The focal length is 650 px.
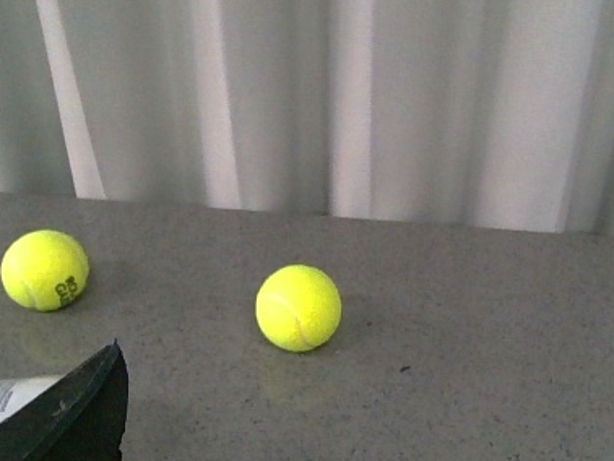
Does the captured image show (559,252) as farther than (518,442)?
Yes

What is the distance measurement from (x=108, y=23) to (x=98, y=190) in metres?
0.195

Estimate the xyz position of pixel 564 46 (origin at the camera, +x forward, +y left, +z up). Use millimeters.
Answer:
(581, -237, 170)

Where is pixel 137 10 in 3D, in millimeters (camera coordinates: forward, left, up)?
(648, 169, 220)

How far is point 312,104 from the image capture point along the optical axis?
680 millimetres

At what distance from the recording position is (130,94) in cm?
69.3

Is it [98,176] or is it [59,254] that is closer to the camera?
[59,254]

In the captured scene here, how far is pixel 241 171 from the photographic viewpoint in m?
0.701

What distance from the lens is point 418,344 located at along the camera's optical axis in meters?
0.531

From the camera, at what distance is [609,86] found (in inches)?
24.47

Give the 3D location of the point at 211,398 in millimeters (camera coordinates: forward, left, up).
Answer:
(483, 70, -124)

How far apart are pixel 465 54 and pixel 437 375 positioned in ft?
1.042

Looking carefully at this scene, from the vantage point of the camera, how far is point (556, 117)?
2.038ft

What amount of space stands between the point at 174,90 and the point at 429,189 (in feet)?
0.969

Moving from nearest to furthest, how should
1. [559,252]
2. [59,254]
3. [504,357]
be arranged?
[504,357] < [59,254] < [559,252]

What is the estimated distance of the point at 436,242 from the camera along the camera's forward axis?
669mm

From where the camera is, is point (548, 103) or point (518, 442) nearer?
point (518, 442)

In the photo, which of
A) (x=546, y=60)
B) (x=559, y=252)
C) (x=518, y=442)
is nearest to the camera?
(x=518, y=442)

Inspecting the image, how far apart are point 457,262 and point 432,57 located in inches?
7.96

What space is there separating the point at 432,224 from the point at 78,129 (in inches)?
15.57

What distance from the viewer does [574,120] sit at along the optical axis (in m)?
0.616

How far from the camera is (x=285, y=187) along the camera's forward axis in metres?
0.731

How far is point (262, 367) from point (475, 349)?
173mm
